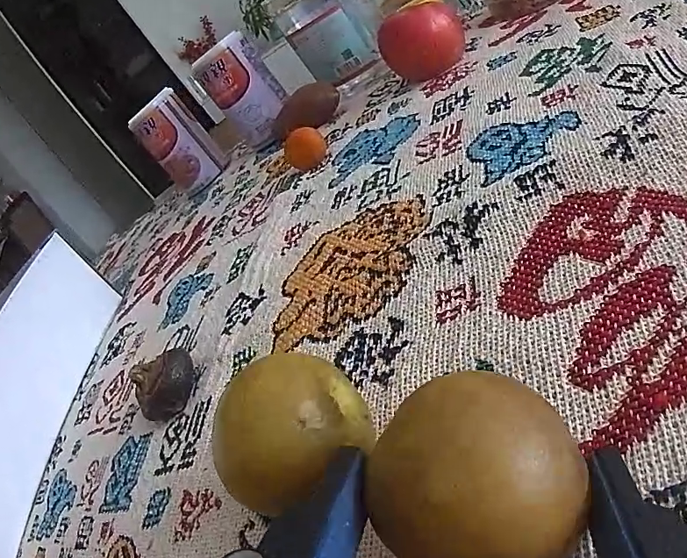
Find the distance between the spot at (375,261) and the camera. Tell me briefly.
Roughly 24.4 centimeters from the viewpoint.
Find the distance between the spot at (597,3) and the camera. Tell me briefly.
Its depth is about 33.1 centimeters.
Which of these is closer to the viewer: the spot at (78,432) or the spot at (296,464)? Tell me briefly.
The spot at (296,464) sits closer.
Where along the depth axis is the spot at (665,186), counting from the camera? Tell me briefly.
Somewhere near 16.4 centimeters.
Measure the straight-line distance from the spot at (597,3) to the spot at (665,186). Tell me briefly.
Approximately 25.1 centimeters.
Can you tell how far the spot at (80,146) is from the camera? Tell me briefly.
Roughly 406.7 centimeters.
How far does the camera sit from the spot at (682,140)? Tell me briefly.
It's 16.8 centimeters away.
